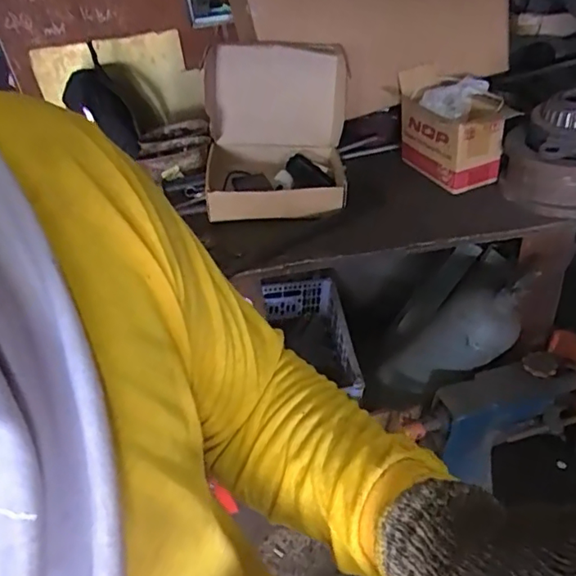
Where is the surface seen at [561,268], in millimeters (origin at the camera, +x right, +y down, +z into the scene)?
(576, -40, 1149)

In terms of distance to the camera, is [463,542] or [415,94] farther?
[415,94]

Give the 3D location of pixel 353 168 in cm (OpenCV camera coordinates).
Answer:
(15.4, -28.3, 128.9)

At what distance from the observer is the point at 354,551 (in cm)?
27.6

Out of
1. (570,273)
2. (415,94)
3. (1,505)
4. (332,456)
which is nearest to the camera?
(1,505)

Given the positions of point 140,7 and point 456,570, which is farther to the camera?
point 140,7

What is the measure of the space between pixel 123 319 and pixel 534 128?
98.2 cm

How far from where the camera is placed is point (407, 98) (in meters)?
1.133

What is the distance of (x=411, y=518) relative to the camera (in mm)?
253

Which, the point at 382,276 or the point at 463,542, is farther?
the point at 382,276

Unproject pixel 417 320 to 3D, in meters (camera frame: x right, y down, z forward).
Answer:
(0.355, 0.088, 1.493)

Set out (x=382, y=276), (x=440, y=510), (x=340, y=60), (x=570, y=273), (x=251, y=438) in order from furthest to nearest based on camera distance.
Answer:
(x=382, y=276)
(x=570, y=273)
(x=340, y=60)
(x=251, y=438)
(x=440, y=510)

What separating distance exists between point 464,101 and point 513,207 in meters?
0.257

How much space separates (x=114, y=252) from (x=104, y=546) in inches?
4.55

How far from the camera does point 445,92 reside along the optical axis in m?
1.134

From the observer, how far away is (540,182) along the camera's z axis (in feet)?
3.359

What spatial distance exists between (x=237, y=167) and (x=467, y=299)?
58.4 cm

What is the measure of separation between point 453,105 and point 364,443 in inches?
39.19

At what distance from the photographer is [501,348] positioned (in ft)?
3.794

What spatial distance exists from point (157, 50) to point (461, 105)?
1.021 meters

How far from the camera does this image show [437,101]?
1133 mm

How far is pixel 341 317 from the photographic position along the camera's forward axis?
162.0 centimetres

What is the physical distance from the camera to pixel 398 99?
1157 mm
